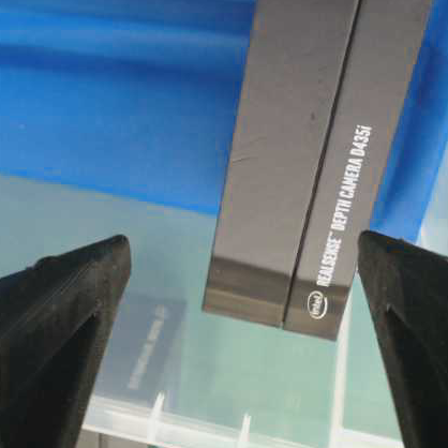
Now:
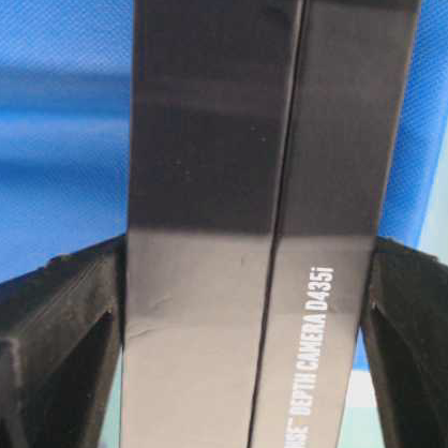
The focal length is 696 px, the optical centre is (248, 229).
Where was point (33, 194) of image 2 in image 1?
[168, 86]
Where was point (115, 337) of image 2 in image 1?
moved
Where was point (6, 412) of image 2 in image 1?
on the gripper
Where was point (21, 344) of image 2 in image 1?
on the gripper
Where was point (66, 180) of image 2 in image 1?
[194, 77]
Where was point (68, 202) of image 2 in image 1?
[193, 94]
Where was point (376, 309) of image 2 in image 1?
on the gripper
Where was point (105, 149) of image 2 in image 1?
[225, 55]
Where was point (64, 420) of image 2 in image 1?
on the gripper
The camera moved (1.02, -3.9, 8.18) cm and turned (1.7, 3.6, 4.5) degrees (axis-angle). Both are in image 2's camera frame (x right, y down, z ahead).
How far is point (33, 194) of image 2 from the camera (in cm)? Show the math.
Match in image 1: (168, 86)
Lens distortion: small
Without the rotation = (168, 86) rotated by (-1.7, -3.6, -4.5) degrees = (114, 115)
Shift in x = 114 - 33 = 81 px
Pixels from centre = 114 - 248 = -134 px
Depth = (focal length * move right - pixels from centre * move ahead) / shift = (696 * 1.02 - (-134) * 8.18) / 81 = (709.92 - (-1096.12)) / 81 = 1806.04 / 81 = 22.3 cm
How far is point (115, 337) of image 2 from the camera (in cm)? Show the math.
Match in image 1: it moved, so can't triangulate
Estimated depth ≈ 14.5 cm
